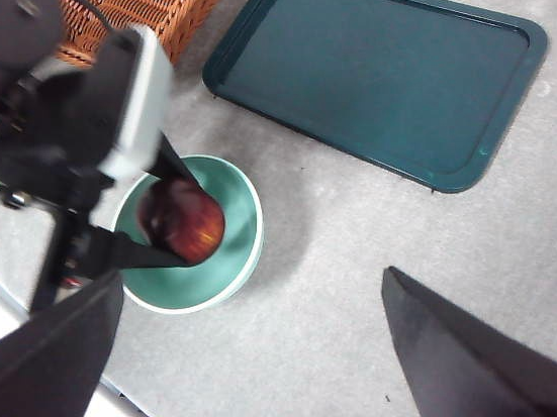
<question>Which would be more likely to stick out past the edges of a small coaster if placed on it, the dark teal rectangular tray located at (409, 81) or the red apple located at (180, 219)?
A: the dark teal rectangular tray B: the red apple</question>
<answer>A</answer>
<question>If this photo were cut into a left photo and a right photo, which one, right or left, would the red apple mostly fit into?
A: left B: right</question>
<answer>A</answer>
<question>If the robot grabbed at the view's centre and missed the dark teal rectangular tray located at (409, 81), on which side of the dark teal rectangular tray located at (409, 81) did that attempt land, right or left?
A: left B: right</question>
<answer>A</answer>
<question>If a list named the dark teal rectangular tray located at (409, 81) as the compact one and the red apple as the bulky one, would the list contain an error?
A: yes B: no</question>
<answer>A</answer>
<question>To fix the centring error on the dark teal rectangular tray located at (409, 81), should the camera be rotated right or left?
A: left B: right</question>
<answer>B</answer>
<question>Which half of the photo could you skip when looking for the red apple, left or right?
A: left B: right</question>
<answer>B</answer>
